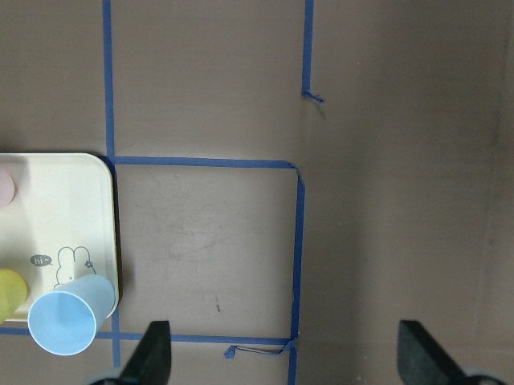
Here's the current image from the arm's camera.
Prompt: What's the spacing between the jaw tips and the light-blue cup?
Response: Around 406mm

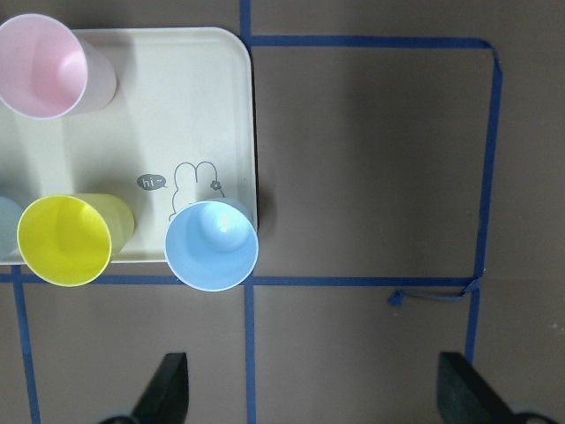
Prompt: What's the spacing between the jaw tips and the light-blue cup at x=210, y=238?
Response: Around 269mm

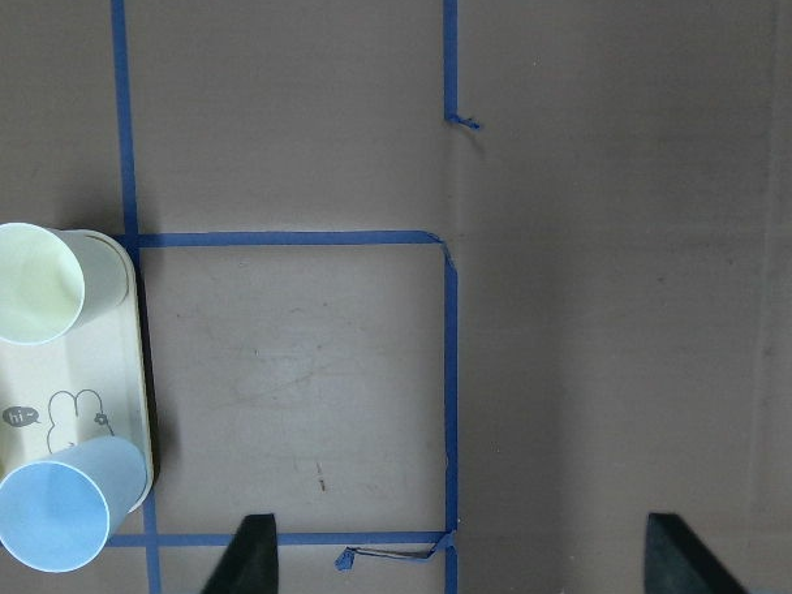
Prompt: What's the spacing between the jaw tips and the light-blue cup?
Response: Around 417mm

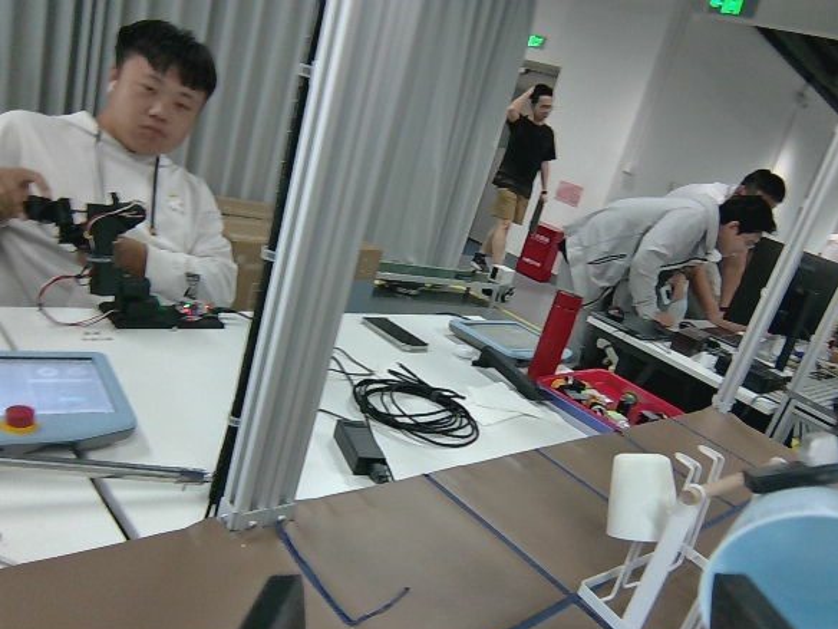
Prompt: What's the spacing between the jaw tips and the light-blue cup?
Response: Around 258mm

